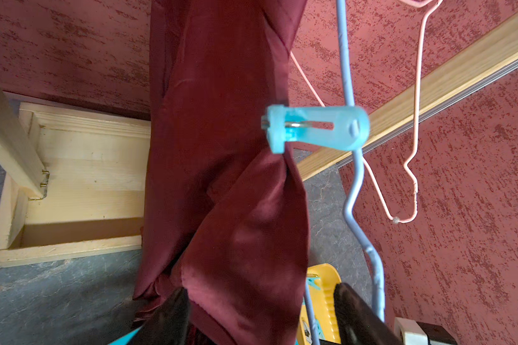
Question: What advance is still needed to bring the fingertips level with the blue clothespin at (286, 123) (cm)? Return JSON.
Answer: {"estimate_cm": 3.8}

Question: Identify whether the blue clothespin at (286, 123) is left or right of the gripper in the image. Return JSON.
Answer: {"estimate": "right"}

